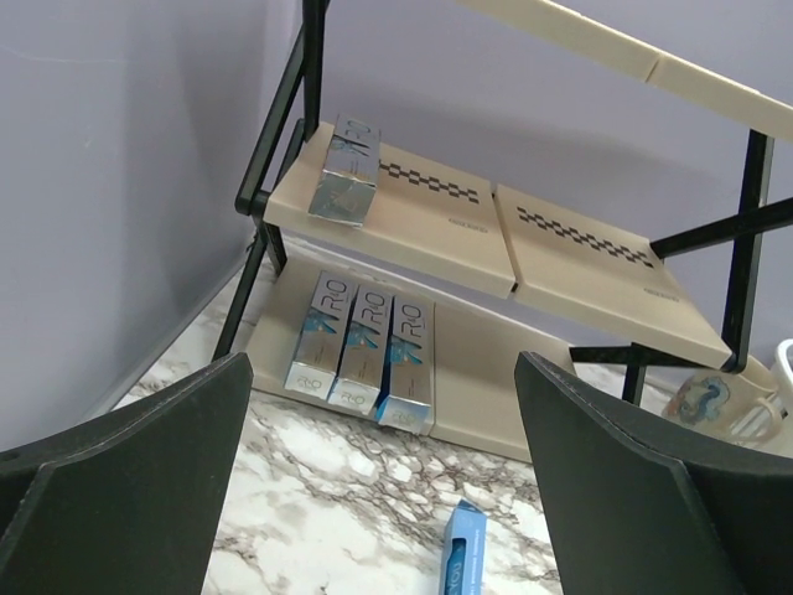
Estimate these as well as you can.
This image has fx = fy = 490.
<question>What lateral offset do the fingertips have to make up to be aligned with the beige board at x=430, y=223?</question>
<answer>Maybe 1.5in right.</answer>
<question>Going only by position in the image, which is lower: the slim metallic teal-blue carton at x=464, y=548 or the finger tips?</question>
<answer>The slim metallic teal-blue carton at x=464, y=548 is lower in the image.</answer>
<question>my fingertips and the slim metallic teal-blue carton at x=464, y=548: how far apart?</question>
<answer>Around 14.2in, I'd say.</answer>
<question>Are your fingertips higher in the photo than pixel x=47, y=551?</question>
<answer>Yes.</answer>
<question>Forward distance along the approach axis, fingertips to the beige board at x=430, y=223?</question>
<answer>Looks like 11.3in.</answer>
